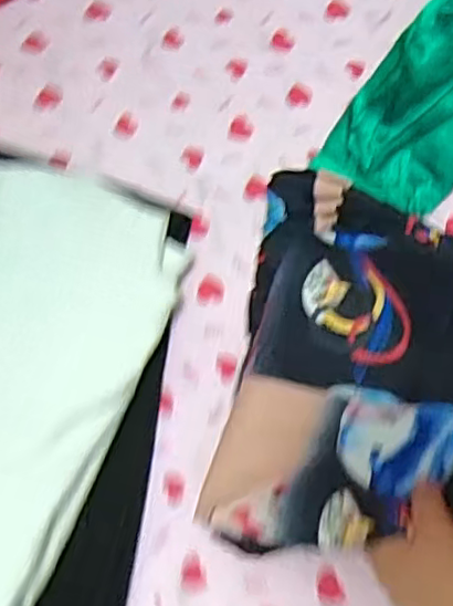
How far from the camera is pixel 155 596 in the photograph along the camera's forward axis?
1.805 feet

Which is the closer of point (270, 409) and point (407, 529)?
point (407, 529)

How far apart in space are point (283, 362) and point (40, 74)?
35.4 centimetres

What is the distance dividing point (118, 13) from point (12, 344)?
32.1 cm

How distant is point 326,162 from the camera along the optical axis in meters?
0.61

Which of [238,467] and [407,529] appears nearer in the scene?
[407,529]

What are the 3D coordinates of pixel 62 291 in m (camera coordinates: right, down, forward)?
(-0.131, -0.011, 0.579)

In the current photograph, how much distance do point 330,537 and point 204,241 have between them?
264 mm

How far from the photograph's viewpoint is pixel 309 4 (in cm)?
64.8

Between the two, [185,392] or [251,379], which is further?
[185,392]

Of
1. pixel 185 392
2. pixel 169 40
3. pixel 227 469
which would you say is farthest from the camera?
pixel 169 40

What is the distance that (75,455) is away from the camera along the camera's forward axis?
1.798 ft

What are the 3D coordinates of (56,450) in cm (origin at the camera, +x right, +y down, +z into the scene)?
(-12.4, 10.7, 54.9)

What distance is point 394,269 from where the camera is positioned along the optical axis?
1.764 ft

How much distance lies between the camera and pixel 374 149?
1.945 ft

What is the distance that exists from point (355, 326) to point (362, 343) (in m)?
0.01

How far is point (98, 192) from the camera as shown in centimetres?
60.2

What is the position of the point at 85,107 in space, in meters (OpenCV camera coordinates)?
(-0.129, -0.178, 0.638)

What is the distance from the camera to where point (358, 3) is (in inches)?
25.33

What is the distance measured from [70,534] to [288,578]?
6.43 inches

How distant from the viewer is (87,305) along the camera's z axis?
57.6 centimetres

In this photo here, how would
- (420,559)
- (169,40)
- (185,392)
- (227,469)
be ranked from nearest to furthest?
(420,559)
(227,469)
(185,392)
(169,40)

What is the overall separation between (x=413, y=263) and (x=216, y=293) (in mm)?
168
